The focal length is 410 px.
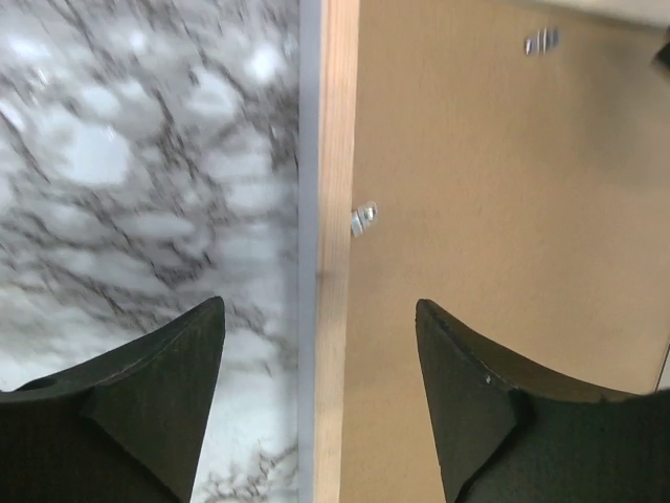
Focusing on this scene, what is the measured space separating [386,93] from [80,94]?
0.359 feet

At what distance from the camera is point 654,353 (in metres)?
0.33

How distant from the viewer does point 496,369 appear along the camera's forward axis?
8.3 cm

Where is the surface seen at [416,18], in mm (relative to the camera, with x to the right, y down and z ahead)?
(31, -94, 161)

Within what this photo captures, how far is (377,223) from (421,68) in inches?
2.63

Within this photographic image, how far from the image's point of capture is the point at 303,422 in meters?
0.20

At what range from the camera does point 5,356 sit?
0.469 ft

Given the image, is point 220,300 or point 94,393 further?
point 220,300

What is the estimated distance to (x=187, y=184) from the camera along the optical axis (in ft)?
0.50

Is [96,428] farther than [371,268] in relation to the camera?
No

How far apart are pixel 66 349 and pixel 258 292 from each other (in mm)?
74

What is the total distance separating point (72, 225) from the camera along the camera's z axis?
0.461 feet

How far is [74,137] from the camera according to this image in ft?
0.44

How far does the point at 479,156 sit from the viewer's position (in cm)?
19.5

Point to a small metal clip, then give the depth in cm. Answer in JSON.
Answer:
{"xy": [363, 218], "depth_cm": 17.8}

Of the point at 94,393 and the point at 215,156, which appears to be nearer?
the point at 94,393

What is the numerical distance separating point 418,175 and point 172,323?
12.0cm

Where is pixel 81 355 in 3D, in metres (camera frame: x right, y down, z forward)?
(-0.098, 0.038, 0.154)
